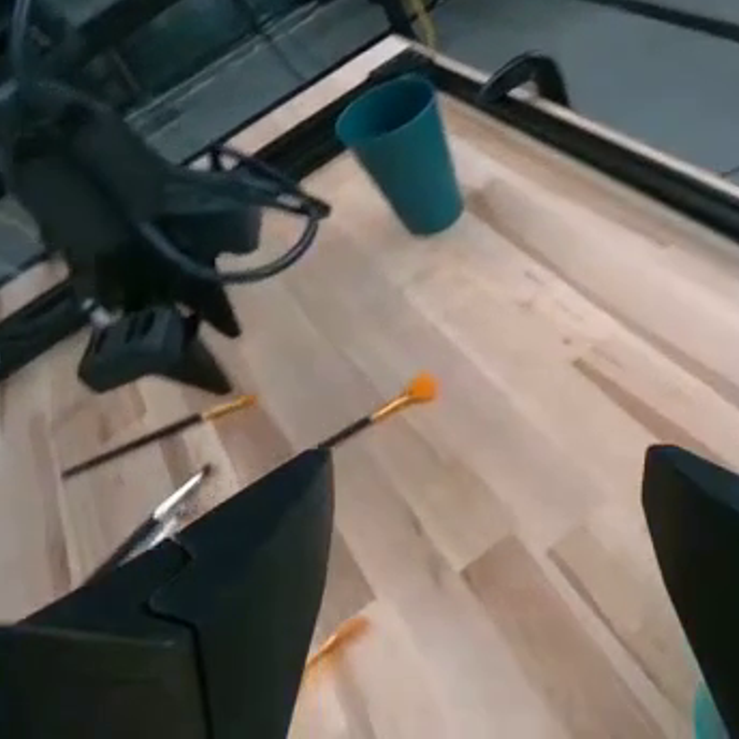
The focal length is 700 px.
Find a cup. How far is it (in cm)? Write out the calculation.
Location: (404, 106)
Edge pixels: (370, 91), (461, 213)
Apparent span = √((461 − 370)² + (213 − 91)²) = 152 px
True span ≈ 12.1 cm
Depth = focal length × true span ÷ apparent span = 700 × 12.1 ÷ 152 = 55.7 cm
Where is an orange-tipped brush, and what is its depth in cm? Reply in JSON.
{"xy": [424, 387], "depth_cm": 47.7}
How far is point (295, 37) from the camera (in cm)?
334.2
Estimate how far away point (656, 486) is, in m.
0.101
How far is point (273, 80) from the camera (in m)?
3.093
